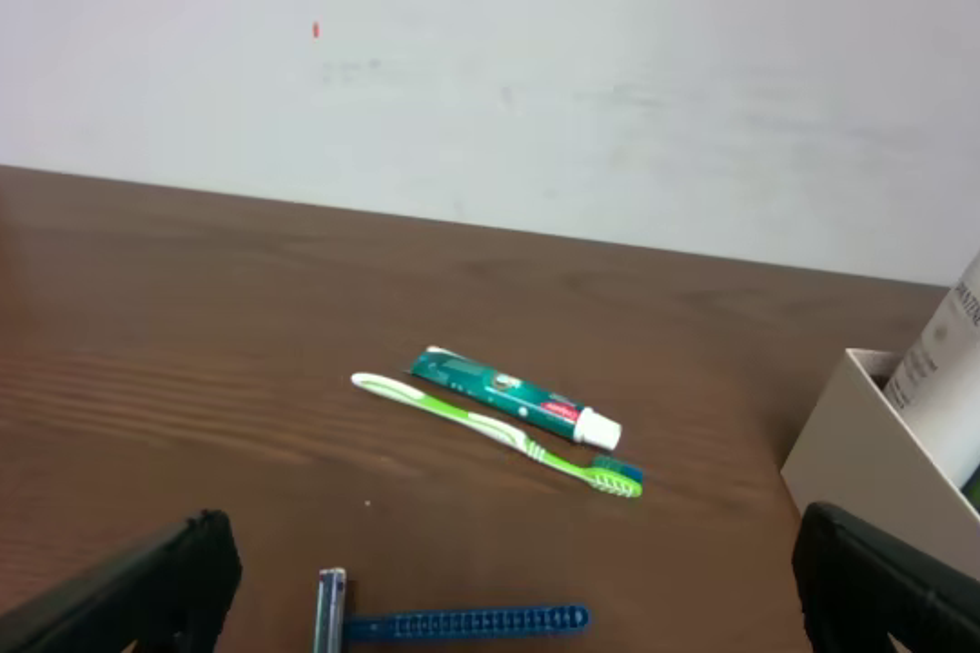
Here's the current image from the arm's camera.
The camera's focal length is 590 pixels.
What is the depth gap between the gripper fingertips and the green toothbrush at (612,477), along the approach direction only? 0.183 m
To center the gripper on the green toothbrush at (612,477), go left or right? Right
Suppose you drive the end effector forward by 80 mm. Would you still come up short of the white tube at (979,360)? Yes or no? Yes
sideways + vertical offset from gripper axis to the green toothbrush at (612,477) 0.061 m to the right; 0.144 m down
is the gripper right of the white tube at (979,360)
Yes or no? No
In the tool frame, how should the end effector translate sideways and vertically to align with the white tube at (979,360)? 0.190 m to the right; 0.041 m down
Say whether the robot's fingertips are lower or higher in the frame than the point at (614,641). Higher
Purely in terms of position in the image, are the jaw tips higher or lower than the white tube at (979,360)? Lower
